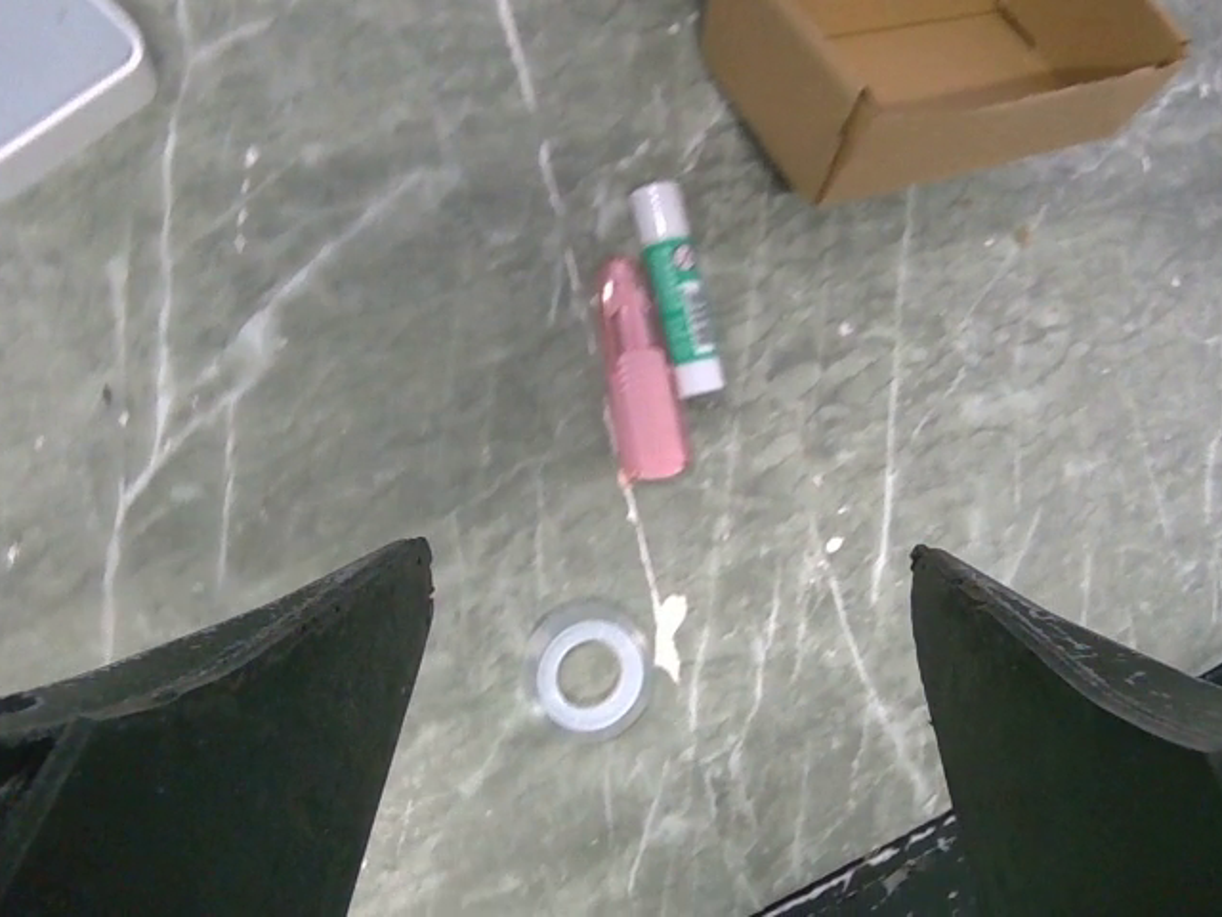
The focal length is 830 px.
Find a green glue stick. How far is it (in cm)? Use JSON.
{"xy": [655, 199], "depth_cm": 31.5}
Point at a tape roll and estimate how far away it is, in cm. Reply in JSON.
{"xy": [589, 621], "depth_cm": 30.6}
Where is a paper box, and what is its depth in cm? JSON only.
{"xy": [854, 125], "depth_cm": 28.2}
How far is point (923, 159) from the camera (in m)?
0.316
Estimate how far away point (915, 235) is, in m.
0.385
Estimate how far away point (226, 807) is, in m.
0.085
